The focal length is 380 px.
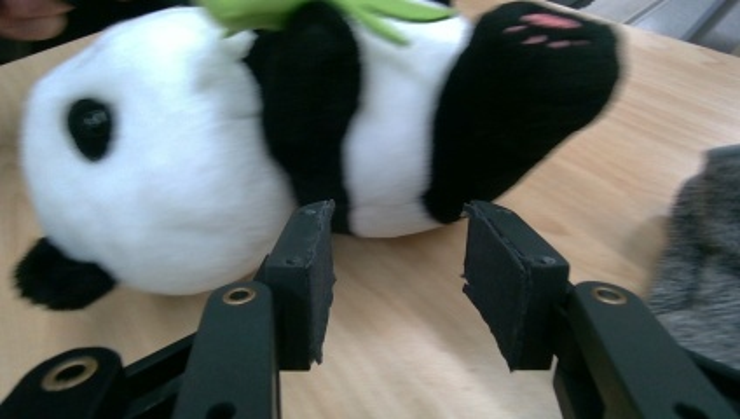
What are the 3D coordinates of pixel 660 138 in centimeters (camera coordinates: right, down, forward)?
(18.9, -4.6, 24.4)

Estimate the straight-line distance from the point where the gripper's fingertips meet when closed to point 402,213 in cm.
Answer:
4.6

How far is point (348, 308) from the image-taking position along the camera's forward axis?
0.18 meters

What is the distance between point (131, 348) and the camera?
175 mm

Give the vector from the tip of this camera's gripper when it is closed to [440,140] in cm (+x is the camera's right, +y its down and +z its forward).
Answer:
(1.7, -3.2, 2.6)

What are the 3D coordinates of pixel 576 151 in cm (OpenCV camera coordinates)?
(13.3, -3.7, 24.1)

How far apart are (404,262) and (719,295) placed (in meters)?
0.13

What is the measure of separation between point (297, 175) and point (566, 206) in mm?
154

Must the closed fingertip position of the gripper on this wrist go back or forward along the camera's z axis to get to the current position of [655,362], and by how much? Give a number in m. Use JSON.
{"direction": "back", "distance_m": 0.060}

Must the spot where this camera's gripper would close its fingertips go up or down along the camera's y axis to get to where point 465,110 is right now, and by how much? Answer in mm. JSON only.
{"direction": "up", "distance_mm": 40}

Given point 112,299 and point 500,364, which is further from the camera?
point 112,299

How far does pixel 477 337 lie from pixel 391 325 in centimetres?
3.8

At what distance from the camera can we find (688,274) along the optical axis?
16.4 centimetres

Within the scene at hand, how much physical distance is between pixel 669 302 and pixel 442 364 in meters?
0.10

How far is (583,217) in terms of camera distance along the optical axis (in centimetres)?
20.7

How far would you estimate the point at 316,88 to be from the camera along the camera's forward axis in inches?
5.10

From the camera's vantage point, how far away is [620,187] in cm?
22.0

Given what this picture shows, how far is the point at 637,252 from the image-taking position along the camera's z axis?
192 millimetres

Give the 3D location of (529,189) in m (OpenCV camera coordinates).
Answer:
(0.094, -0.012, 0.222)

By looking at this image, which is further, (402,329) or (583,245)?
(583,245)

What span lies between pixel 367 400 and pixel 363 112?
0.12 m

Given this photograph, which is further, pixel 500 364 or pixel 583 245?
pixel 583 245

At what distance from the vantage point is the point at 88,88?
0.13 m

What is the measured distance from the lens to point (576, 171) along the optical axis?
230mm

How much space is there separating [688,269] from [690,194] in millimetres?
43
